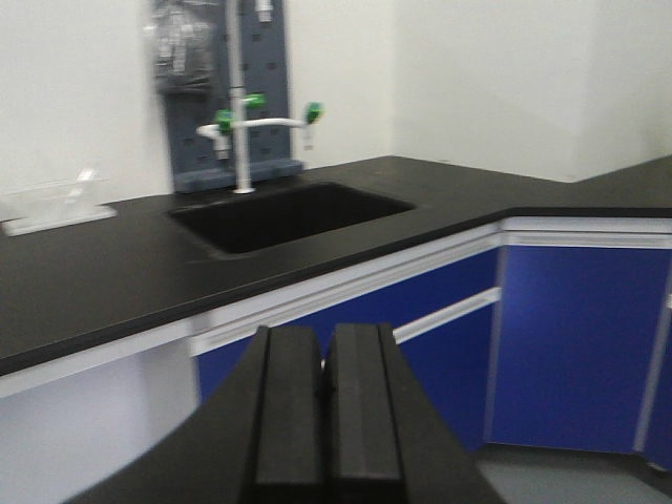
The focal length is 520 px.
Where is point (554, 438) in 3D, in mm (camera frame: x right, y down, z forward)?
(605, 548, 1380)

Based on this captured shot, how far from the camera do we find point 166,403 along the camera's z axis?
96.8 centimetres

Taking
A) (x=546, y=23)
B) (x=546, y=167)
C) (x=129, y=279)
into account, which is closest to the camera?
(x=129, y=279)

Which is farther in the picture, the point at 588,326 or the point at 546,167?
the point at 546,167

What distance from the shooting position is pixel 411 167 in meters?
1.67

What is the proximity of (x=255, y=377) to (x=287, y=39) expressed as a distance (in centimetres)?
153.5

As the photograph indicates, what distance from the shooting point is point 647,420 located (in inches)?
51.47

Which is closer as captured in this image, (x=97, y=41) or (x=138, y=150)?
(x=97, y=41)

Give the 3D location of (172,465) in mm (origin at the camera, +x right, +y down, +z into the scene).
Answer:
(-21, 33, 73)

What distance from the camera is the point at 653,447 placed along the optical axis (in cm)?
132.5

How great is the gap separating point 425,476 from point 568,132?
1.49 m

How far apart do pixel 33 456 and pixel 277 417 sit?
0.95 m

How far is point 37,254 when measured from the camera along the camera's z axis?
3.241ft

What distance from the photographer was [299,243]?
1.00m

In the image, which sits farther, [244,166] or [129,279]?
[244,166]

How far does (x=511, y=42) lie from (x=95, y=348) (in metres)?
1.29

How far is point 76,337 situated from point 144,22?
91.7 cm

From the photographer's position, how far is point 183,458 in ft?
0.24

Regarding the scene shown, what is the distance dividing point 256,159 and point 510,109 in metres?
0.74

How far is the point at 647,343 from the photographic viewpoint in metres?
1.24

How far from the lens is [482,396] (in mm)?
1351

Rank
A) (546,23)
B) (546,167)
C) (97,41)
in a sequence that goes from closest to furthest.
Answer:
(97,41)
(546,23)
(546,167)

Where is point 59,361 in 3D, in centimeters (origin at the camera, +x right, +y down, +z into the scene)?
(-34.4, 17.2, 68.2)
